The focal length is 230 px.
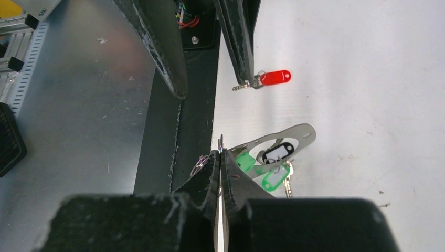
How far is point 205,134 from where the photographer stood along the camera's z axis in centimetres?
36.9

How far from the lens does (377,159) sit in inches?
11.67

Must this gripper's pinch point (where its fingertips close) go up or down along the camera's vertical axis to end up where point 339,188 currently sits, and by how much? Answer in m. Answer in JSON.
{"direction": "down", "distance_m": 0.062}

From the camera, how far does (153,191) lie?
36.5 cm

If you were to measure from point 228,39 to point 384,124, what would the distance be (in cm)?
29.7

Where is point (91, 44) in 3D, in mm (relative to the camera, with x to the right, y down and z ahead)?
(-293, -186, 503)

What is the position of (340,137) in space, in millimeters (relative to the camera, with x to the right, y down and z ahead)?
(165, 13, 316)

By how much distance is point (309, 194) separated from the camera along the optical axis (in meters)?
0.30

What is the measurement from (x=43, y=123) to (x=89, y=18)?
0.26 m

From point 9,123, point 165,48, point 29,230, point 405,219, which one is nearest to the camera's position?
point 165,48

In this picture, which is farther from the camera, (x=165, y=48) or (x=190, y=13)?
(x=190, y=13)

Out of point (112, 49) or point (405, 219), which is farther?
point (112, 49)

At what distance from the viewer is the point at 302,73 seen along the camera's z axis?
357 millimetres

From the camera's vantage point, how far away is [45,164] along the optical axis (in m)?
0.44

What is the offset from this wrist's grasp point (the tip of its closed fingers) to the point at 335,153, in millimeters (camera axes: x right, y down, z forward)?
(157, 17, 162)

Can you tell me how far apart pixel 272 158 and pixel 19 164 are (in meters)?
0.50

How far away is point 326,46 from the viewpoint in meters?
0.36

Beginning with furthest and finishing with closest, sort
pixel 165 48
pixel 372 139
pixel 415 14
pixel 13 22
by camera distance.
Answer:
pixel 13 22
pixel 415 14
pixel 372 139
pixel 165 48

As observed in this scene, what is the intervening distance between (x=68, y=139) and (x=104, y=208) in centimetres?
49.9

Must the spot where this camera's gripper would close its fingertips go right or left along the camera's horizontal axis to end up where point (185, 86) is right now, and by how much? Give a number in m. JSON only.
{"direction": "left", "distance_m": 0.021}

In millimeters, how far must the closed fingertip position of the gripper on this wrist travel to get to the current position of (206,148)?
209

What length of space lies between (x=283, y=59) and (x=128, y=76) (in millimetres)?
295

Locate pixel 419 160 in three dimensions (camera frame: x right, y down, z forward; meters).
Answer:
(0.249, 0.041, 0.284)

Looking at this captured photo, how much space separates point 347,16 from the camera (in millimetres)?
366

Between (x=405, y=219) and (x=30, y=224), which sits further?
(x=30, y=224)

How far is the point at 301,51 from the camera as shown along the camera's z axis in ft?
1.21
